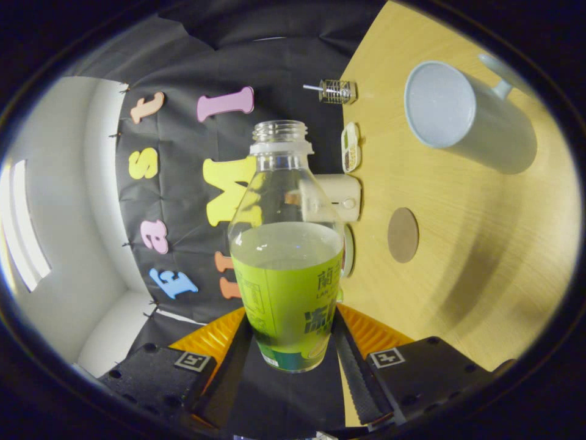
Give the depth of the spot at pixel (149, 332) relative to the camera. In millimeters, please. -> Roughly 814 millimetres
depth of the spot at pixel (136, 273)
In millimeters, please. -> Roughly 1106 millimetres
What's the range from the camera to the spot at pixel (295, 304) (millimeters)? -> Roughly 84 millimetres
Say how far the spot at pixel (149, 332) is from the spot at pixel (295, 304). In millimeters, please. -> Roughly 1467 millimetres
Estimate depth: the spot at pixel (130, 176). In millimeters, please. -> Roughly 804 millimetres
In this picture, how far from the camera is the spot at pixel (175, 143) (millimeters)? -> Roughly 746 millimetres
what depth is the spot at pixel (356, 328) at
In millimeters, please. -> Roughly 92 millimetres
How far away does the spot at pixel (321, 278) sit from the point where this was shot (millimeters)? -> Roughly 83 millimetres
